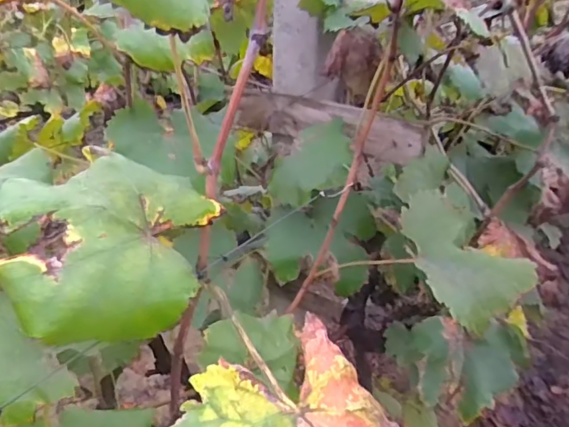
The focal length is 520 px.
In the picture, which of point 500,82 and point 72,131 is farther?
point 72,131

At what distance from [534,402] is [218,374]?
4.993 feet

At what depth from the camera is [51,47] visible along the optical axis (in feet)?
6.182

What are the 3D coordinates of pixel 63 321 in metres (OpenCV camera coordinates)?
(-0.166, 0.081, 0.375)

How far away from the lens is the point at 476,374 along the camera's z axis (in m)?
0.795

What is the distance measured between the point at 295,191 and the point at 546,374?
1.265 meters

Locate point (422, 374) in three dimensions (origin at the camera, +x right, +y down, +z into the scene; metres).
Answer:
(0.206, 0.245, 0.816)

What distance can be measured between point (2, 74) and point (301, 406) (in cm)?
194.0

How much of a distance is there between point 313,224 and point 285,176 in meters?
0.093

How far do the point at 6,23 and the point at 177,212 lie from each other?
180.8cm

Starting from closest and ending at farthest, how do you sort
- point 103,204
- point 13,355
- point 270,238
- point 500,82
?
point 103,204, point 13,355, point 500,82, point 270,238

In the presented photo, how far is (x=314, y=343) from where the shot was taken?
385 mm

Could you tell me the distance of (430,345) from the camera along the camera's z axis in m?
0.810

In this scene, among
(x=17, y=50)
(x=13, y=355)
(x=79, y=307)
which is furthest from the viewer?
(x=17, y=50)

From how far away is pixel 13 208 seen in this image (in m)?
0.404

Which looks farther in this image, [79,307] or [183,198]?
[183,198]

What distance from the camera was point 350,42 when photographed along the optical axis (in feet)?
2.411

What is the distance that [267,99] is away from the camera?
93.4 cm

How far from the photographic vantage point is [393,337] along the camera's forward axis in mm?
875

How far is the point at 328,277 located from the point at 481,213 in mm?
259

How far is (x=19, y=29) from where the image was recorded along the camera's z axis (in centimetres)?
183.1

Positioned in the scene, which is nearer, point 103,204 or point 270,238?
point 103,204

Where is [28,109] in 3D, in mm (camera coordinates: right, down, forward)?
(-997, -406, 1930)
